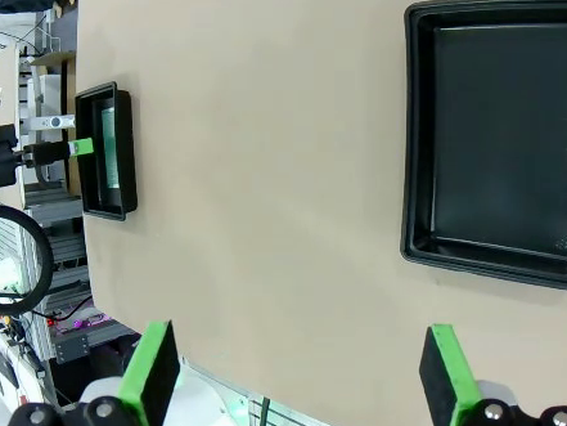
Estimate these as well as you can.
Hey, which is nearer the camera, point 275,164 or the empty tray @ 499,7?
the empty tray @ 499,7
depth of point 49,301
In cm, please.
166.7 centimeters
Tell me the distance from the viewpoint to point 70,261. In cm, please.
215.2 centimeters
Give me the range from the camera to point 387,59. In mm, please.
353 millimeters
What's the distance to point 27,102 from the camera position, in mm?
2036 millimeters
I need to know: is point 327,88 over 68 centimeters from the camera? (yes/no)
no
